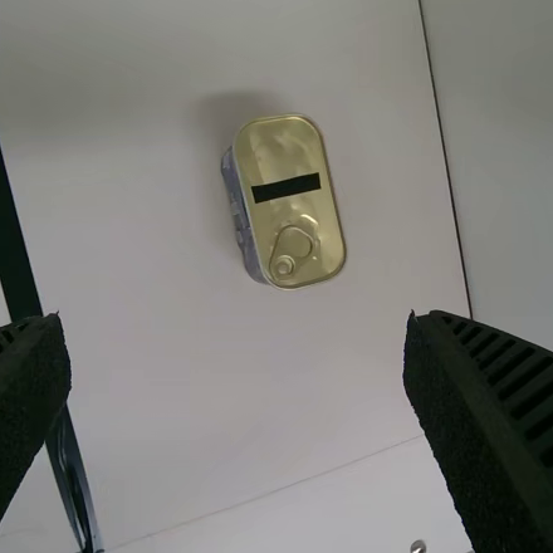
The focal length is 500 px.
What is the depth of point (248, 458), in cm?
33.7
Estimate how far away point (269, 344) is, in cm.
33.9
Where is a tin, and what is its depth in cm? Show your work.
Position in the image: (288, 202)
Endpoints: (263, 117), (300, 286)
Size in the image = √((300 - 263)² + (286 - 117)²) = 173 px
Physical size ≈ 10.1 cm
Distance = focal length · physical size / size in the image = 500 · 10.1 / 173 = 29.2 cm
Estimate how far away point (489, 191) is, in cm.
34.9
